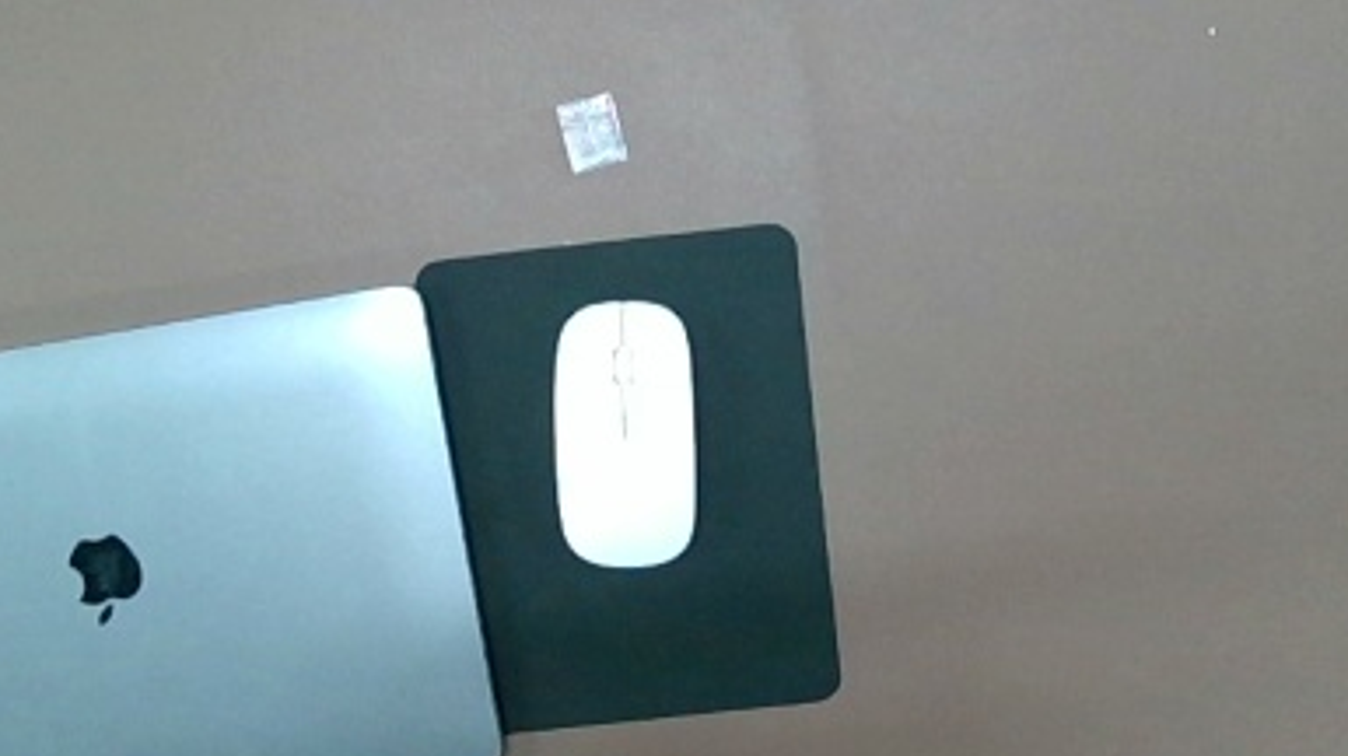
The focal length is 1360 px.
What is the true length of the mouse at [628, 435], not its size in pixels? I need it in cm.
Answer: I'd guess 11.4 centimeters.
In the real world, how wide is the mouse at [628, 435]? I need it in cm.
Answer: I'd estimate 6.0 centimeters.
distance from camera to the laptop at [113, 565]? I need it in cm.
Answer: I'd estimate 57.7 centimeters.
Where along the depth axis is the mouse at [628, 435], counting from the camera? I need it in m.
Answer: That's 0.576 meters.
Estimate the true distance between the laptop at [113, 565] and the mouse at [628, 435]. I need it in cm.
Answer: It comes to 22.7 centimeters.
